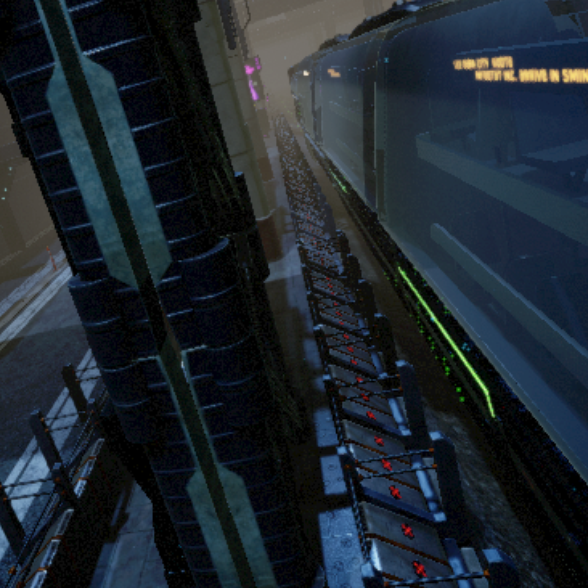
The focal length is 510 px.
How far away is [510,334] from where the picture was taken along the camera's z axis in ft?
20.0

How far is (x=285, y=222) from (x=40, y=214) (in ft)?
56.9

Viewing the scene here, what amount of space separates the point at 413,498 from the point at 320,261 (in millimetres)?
6559

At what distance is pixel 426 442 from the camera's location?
21.3 feet

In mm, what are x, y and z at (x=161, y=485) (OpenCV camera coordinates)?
(-1063, 1475, 4079)

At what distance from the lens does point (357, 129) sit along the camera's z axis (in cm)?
1516

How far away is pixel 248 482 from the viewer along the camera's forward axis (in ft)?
13.3

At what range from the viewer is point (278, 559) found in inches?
172

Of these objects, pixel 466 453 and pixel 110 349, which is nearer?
pixel 110 349

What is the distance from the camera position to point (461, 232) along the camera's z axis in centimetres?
682

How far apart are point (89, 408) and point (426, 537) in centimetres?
418

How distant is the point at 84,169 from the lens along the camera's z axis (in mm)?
3005

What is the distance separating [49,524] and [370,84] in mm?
8932

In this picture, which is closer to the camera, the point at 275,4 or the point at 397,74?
the point at 397,74

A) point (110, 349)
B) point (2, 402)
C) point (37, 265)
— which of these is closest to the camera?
point (110, 349)

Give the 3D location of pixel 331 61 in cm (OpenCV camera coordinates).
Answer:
(101, -664, 1433)

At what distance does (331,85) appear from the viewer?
14.6 metres

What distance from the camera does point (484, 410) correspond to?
5522mm

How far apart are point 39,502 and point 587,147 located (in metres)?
7.57

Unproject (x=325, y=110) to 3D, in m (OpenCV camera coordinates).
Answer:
(0.84, -5.42, 14.86)

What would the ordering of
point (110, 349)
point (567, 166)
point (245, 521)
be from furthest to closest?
point (245, 521), point (567, 166), point (110, 349)

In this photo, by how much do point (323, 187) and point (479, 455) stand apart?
17001 mm

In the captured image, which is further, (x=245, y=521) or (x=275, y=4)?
(x=275, y=4)
